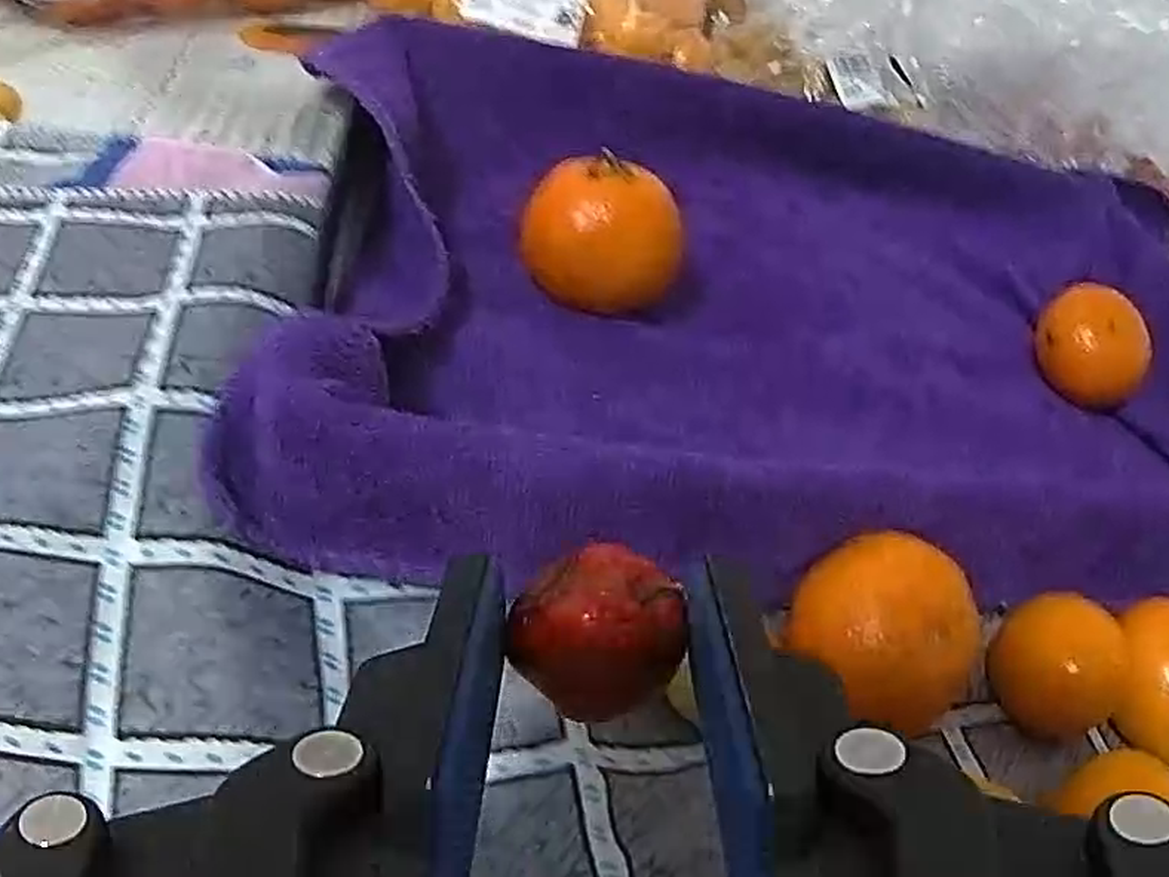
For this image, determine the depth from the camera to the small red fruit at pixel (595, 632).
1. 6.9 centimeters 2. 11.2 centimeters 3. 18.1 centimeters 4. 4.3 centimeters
2. 11.2 centimeters
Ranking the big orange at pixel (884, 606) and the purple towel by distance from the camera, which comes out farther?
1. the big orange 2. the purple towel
2. the purple towel
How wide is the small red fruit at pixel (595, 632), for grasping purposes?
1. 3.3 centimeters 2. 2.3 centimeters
2. 2.3 centimeters
